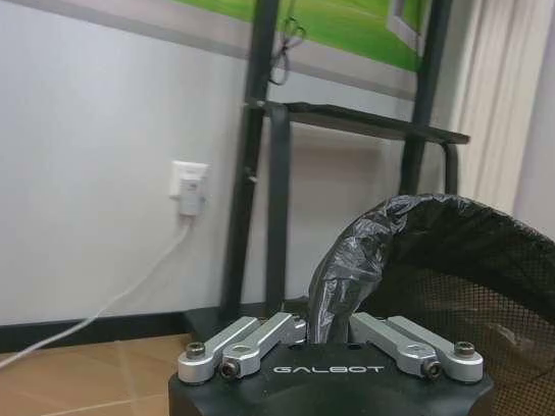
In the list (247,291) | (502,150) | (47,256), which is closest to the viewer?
(47,256)

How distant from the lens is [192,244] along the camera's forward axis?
99.8 cm

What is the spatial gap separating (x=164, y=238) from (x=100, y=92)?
1.136 ft

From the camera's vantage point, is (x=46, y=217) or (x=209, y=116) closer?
(x=46, y=217)

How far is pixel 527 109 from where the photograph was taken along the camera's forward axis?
1268 mm

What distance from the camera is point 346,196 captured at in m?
1.188

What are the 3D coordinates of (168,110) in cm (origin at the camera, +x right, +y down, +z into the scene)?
(-24.2, -21.8, 91.3)

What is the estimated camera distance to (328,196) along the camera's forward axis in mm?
1156

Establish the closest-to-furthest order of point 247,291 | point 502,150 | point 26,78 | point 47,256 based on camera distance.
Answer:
point 26,78 → point 47,256 → point 247,291 → point 502,150

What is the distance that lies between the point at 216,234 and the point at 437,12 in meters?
0.835

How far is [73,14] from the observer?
79.9cm

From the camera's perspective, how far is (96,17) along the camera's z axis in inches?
32.13

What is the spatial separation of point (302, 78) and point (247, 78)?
241mm

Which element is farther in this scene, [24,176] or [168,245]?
[168,245]

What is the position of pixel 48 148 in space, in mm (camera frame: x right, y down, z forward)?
(-458, -119, 824)

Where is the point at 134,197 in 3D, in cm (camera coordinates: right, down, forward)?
(-32.1, -2.4, 91.6)

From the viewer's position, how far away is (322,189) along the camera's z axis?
3.753 ft

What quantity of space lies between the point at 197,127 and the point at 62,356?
0.578m

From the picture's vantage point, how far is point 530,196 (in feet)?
4.299

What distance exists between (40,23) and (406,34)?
0.930 meters

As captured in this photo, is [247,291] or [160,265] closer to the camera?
[160,265]

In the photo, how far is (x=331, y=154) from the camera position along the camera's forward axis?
113.3 centimetres

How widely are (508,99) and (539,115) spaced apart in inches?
6.74
